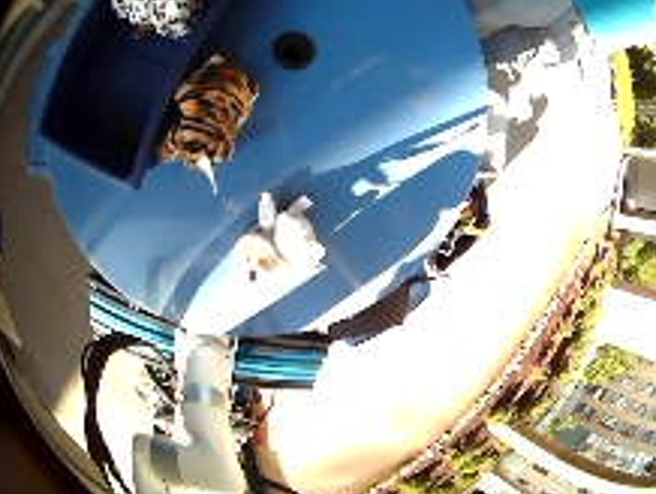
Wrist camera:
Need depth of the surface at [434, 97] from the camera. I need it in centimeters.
Roughly 38.8 centimeters from the viewpoint.
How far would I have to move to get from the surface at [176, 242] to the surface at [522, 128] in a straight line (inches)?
The distance is about 108.9 inches.
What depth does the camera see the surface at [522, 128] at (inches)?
60.8 inches from the camera.
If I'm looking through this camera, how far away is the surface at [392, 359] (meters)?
The surface at [392, 359] sits about 1.805 meters away.
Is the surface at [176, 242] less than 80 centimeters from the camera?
yes
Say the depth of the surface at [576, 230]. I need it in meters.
About 2.813 meters from the camera.
